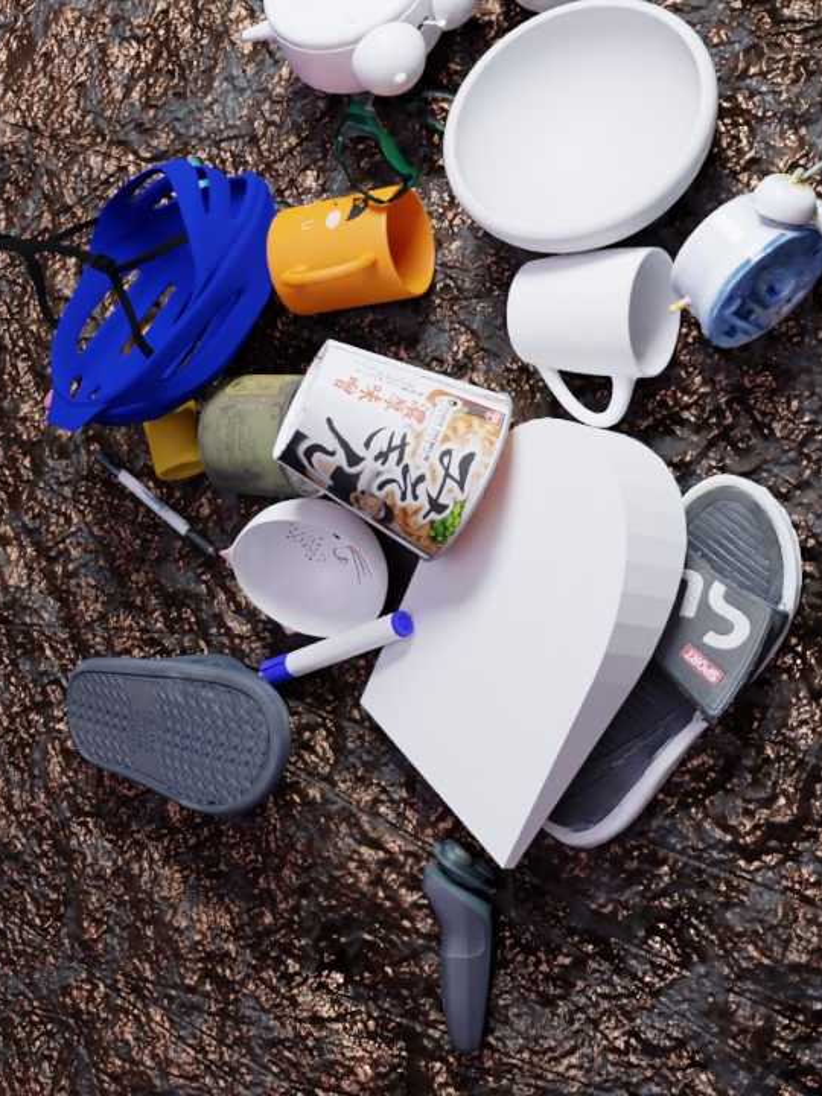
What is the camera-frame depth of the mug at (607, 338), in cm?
90.6
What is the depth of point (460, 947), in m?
0.932
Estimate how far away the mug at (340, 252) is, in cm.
98.9
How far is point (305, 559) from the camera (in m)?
0.979
